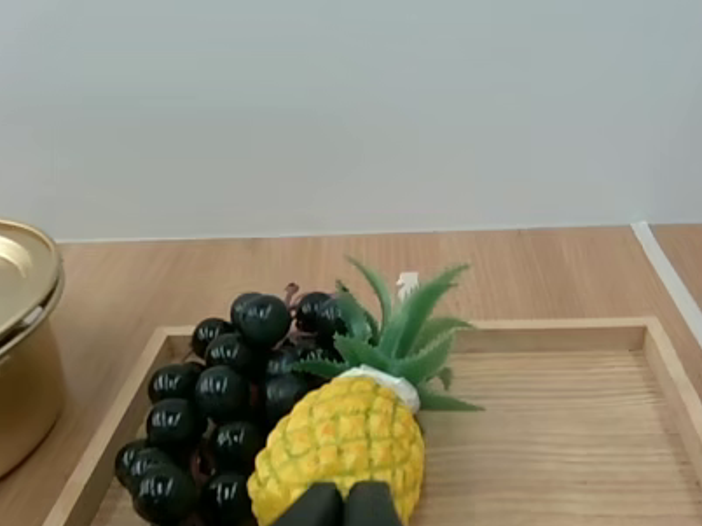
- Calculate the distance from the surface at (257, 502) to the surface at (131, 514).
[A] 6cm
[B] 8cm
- B
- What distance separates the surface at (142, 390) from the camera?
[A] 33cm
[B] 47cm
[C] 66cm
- A
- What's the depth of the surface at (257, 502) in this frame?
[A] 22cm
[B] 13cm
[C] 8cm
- A
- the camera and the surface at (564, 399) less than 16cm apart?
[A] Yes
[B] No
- B
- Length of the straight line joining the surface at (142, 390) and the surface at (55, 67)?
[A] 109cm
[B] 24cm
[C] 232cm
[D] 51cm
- B
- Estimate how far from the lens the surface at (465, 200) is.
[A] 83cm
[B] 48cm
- B
